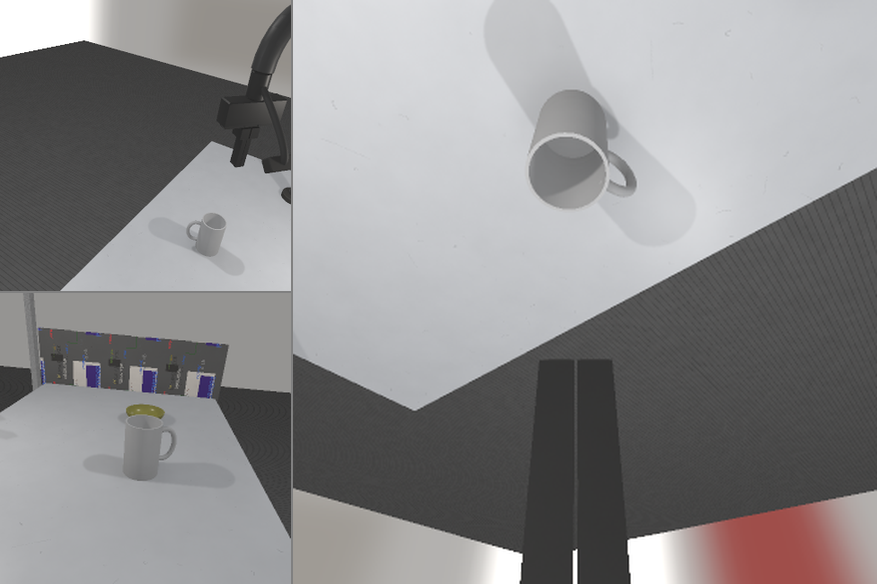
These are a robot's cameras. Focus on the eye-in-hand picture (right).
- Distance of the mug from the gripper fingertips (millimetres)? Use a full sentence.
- The gap from the gripper tips to the mug is around 323 mm.
